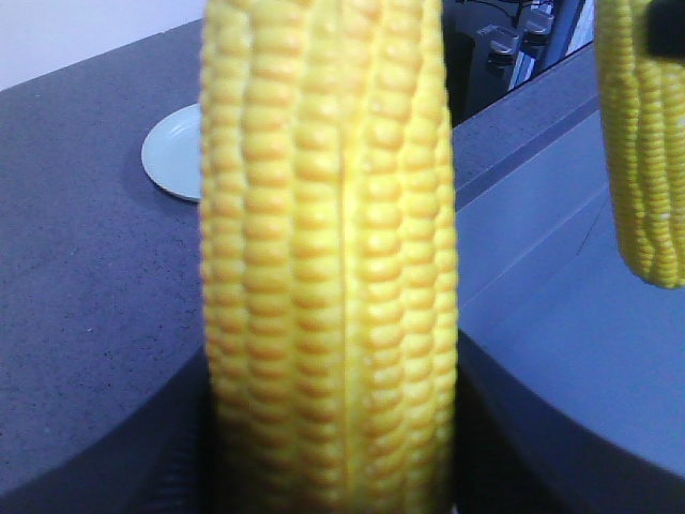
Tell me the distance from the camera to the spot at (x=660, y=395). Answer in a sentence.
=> From the look of it, the spot at (x=660, y=395) is 1234mm from the camera.
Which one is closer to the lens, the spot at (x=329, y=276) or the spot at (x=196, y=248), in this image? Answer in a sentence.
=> Measured from the camera, the closer of the spot at (x=329, y=276) and the spot at (x=196, y=248) is the spot at (x=329, y=276).
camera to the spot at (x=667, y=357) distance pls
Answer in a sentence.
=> Seen from the camera, the spot at (x=667, y=357) lies at a depth of 1296mm.
